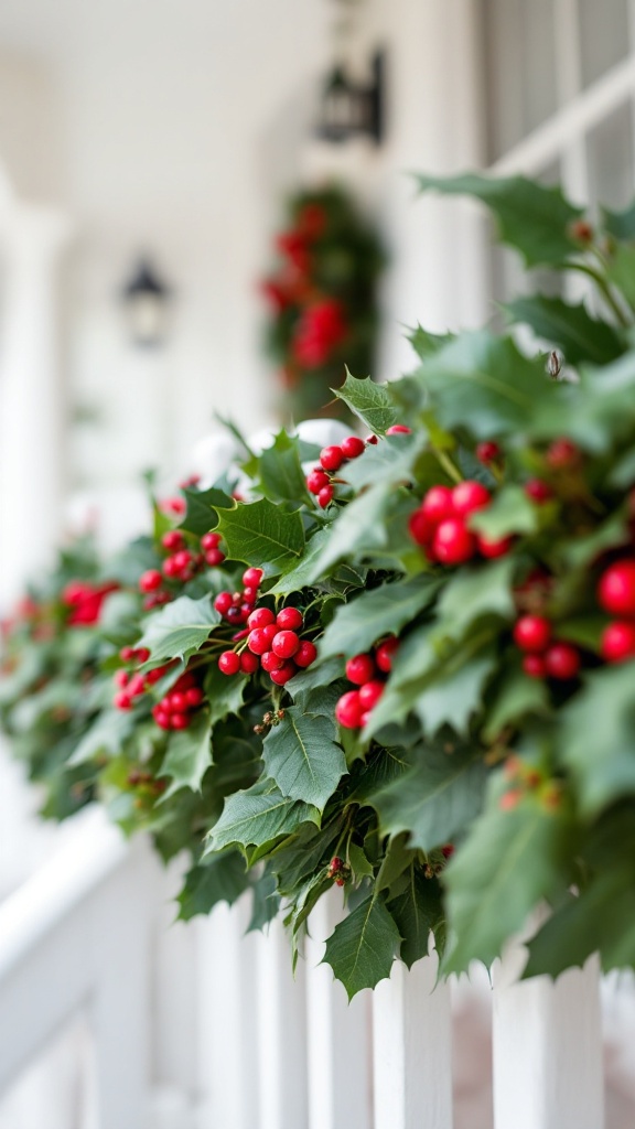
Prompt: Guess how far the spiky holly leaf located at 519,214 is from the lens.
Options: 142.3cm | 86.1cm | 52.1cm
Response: 52.1cm

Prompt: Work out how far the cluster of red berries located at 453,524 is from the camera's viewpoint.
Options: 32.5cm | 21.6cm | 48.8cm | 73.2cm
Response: 48.8cm

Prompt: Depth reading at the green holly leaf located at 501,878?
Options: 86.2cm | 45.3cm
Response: 45.3cm

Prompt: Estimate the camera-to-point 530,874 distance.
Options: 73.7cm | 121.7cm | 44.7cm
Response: 44.7cm

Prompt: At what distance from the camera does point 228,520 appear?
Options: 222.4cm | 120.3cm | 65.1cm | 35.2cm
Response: 65.1cm

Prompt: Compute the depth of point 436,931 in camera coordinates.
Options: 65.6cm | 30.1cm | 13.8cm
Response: 65.6cm

